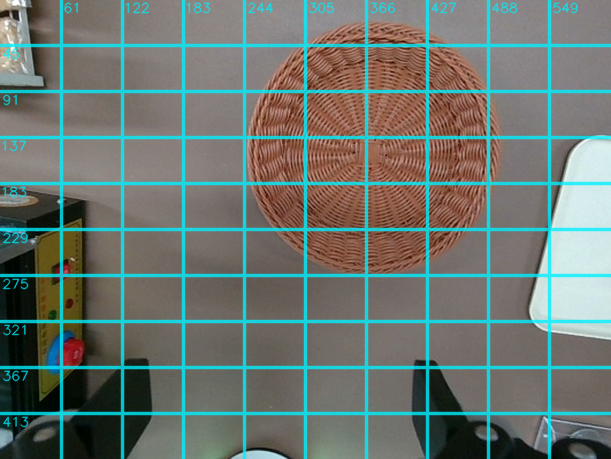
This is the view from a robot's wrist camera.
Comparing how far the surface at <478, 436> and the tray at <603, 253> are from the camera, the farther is the tray at <603, 253>.
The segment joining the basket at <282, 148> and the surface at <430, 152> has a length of 18.6 cm.
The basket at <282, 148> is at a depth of 56.7 cm.
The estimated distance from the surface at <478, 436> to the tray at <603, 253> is 58.4 cm.
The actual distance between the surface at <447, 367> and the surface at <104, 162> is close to 56.1 cm.
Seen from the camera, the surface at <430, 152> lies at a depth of 54.8 cm.
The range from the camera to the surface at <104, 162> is 61.5 cm.
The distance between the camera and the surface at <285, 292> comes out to 63.6 cm.
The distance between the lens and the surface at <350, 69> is 53.2 cm.
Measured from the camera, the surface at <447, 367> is 64.0 cm away.
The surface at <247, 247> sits 62.4 cm from the camera.
